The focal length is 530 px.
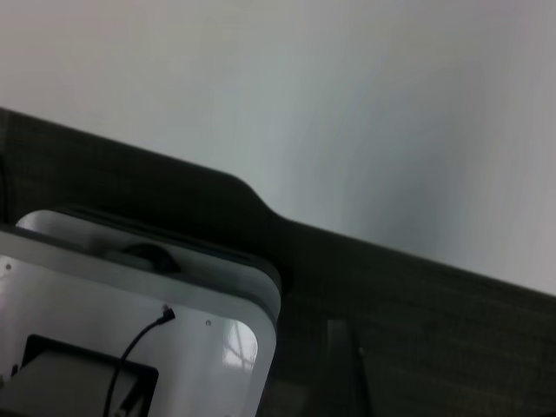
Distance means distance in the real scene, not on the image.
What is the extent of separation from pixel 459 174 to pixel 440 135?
3.8 centimetres

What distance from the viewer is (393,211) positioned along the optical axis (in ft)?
1.54

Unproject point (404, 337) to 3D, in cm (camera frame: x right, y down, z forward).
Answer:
(36.6, 34.8, 148.2)

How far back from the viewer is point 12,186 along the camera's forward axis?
146.7 centimetres

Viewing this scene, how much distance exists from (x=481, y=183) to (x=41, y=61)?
1.298ft

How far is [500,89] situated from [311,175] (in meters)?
0.17

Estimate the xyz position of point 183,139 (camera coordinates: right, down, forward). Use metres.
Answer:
(-0.079, -0.065, 0.467)

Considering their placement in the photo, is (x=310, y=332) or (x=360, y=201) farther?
(x=310, y=332)

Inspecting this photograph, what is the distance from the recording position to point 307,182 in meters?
0.47

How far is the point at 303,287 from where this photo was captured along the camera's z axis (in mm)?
1470

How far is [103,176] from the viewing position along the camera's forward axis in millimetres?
1434

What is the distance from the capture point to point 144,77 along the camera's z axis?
45.9cm

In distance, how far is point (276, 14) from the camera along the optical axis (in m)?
0.44

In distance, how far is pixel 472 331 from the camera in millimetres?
1463

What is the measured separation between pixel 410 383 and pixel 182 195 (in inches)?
32.85

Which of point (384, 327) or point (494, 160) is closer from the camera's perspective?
point (494, 160)

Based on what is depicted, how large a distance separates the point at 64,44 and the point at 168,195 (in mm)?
985

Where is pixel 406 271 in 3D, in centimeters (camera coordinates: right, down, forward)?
(36.1, 15.9, 144.0)

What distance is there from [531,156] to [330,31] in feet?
0.66

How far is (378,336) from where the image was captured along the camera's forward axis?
1487mm

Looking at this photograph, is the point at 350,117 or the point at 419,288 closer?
the point at 350,117
